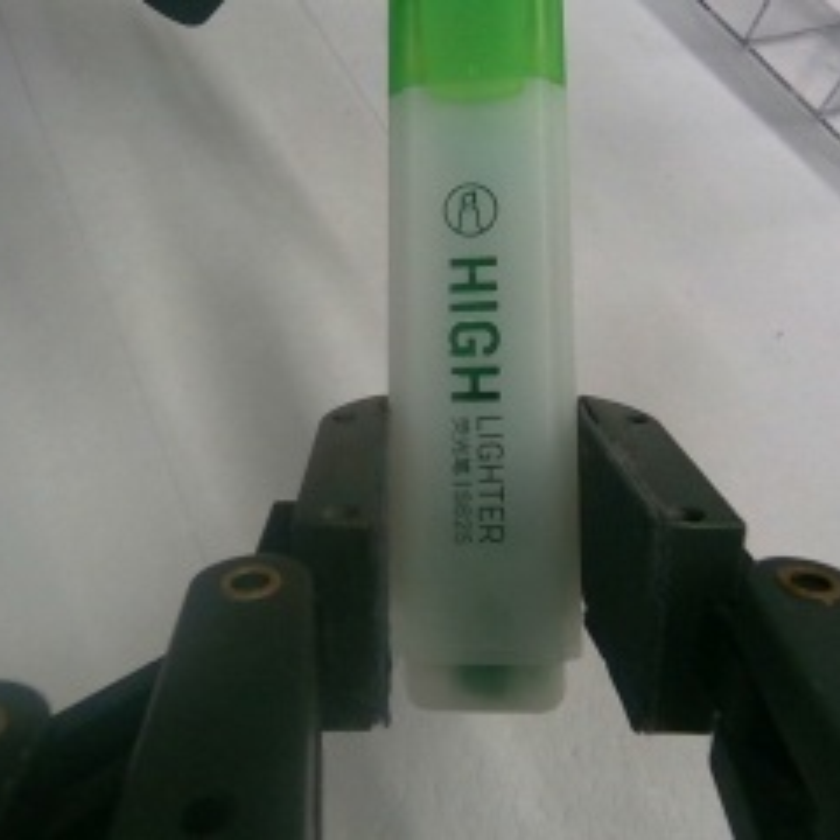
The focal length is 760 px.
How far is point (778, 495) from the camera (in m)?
0.183
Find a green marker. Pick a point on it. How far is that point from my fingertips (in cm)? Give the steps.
Where the fingertips would meet: pixel (475, 463), depth ≈ 11.2 cm
Green marker: pixel (484, 572), depth ≈ 8.1 cm
Ahead = object depth - fingertip depth = 8.1 - 11.2 = -3.1 cm
Right of the fingertips ≈ -0.1 cm
Down from the fingertips ≈ 1.0 cm
Total distance = sqrt(ahead^2 + right^2 + down^2) = sqrt((-3.1)^2 + (-0.1)^2 + 1.0^2) = 3.3 cm
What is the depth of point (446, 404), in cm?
8.3
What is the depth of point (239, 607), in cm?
6.3
